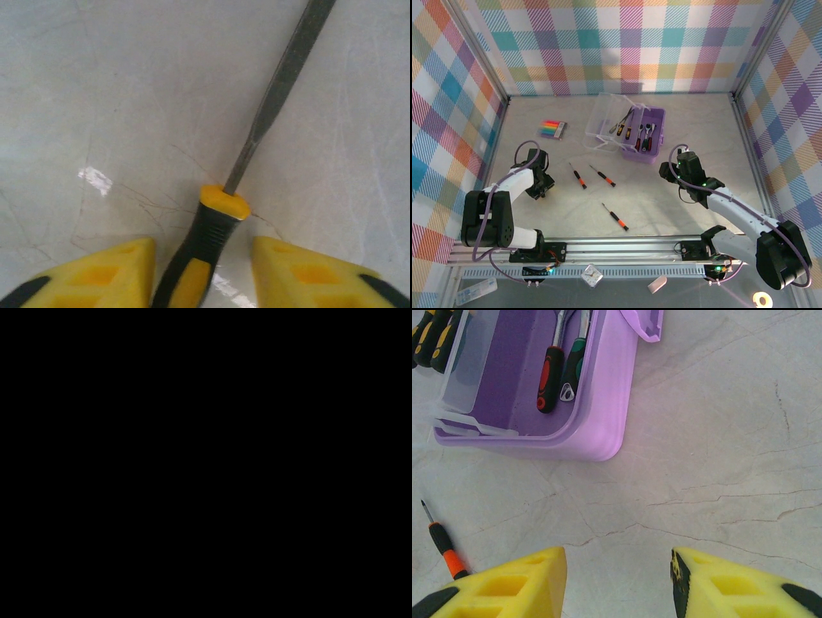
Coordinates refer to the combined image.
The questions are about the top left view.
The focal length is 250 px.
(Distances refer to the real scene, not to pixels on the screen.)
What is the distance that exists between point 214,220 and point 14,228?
0.072m

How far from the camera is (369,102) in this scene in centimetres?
8.2

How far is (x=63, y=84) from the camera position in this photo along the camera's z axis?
0.079 m

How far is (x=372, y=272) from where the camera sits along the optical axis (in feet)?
0.212

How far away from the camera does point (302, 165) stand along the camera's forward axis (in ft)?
0.283

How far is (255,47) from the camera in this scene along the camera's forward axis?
78 mm

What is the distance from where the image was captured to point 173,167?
85 mm

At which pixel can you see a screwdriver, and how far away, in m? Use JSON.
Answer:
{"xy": [214, 222], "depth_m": 0.078}

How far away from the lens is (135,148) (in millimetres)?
84

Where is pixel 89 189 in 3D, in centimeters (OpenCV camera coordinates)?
(-3.9, 1.2, 8.6)

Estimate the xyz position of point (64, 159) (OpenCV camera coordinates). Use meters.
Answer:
(-0.046, 0.002, 0.084)

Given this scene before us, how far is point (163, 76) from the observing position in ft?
0.259

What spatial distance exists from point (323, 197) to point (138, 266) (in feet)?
0.217

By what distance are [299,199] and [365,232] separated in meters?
0.030

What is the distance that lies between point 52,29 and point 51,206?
58mm
